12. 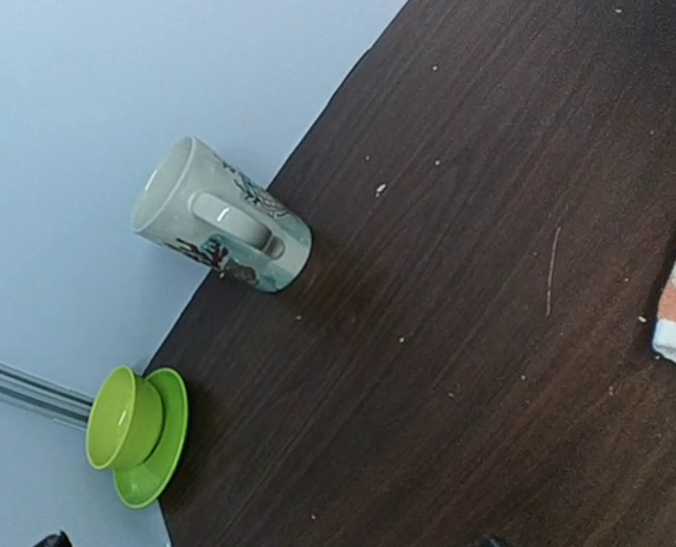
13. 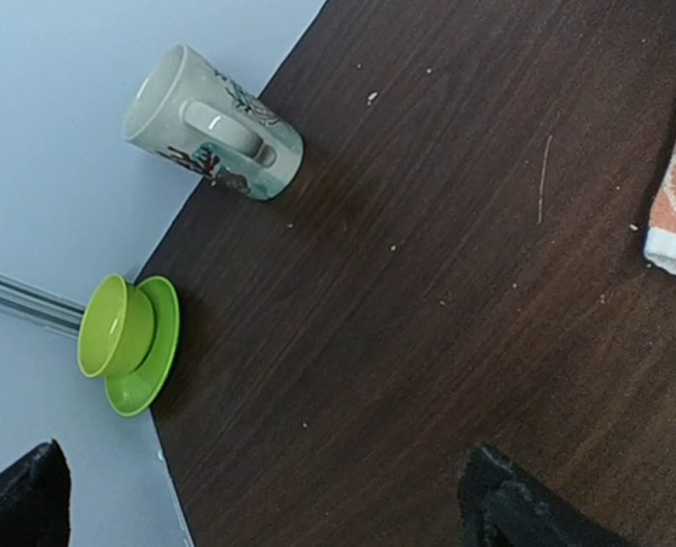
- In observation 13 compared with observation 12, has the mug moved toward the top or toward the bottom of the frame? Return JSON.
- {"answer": "toward the top"}
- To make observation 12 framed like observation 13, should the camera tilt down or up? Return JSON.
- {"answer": "down"}
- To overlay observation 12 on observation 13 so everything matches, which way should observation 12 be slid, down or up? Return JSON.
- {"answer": "up"}
